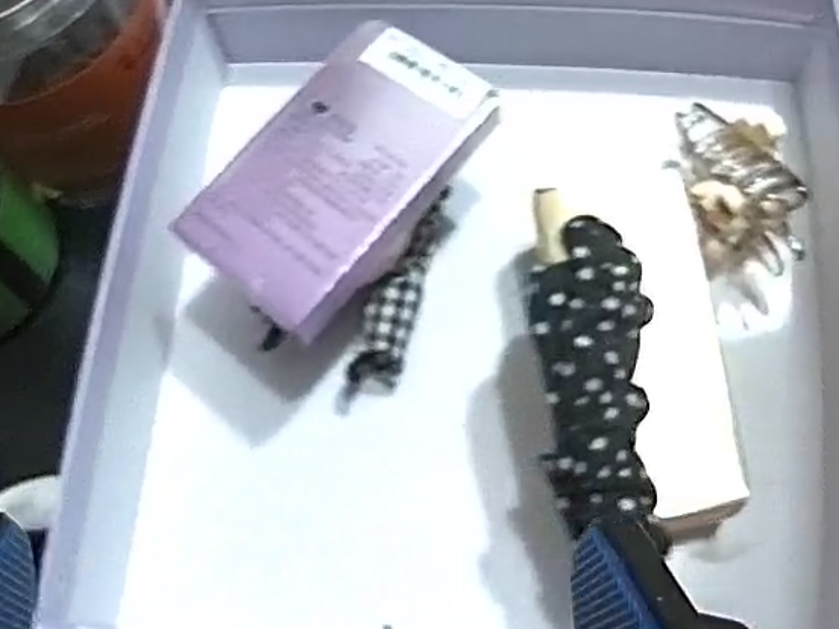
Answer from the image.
A person stands opposite the camera, facing it. Is 'reach right from the beige card seen at (694, 390)' the right advice for getting the checked bow seen at (399, 302)?
Yes
Using pixel coordinates with the origin at the top-left corner, does the checked bow seen at (399, 302) have a smaller x value than the beige card seen at (694, 390)?
Yes
